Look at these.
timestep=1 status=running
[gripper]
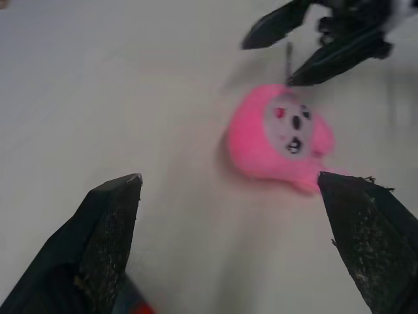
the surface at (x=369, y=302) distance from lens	0.070 m.
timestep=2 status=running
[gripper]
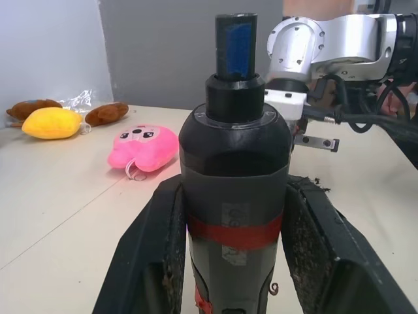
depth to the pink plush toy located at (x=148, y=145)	0.338 m.
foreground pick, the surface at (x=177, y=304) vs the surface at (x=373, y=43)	The surface at (x=177, y=304).
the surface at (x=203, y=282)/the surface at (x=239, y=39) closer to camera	The surface at (x=239, y=39).
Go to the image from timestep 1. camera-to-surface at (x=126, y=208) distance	0.086 m.
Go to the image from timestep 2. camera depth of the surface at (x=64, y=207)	0.291 m.
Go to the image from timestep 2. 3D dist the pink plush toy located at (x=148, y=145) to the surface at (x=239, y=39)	0.286 m.
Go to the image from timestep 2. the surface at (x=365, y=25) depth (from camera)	0.231 m.
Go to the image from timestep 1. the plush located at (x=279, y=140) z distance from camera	0.192 m.
